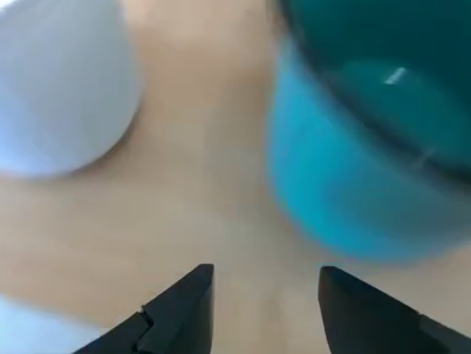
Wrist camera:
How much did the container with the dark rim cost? Can't tell from the photo.
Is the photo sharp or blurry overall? It is blurry overall, though the gripper fingers look fairly crisp.
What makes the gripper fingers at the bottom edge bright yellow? They aren't yellow; they're black.
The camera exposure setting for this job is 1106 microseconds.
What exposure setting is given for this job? 1106 microseconds
my fingertips and the white mug near (9, 81), less than 8 inches apart? Yes.
